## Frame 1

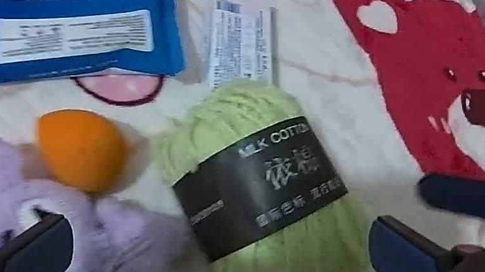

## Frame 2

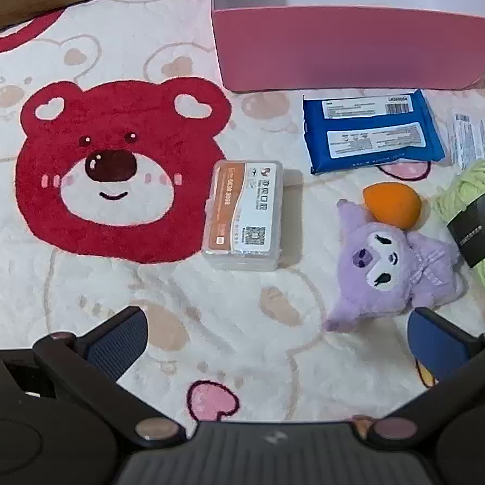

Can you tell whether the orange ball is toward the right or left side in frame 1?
Left
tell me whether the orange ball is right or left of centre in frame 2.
Right
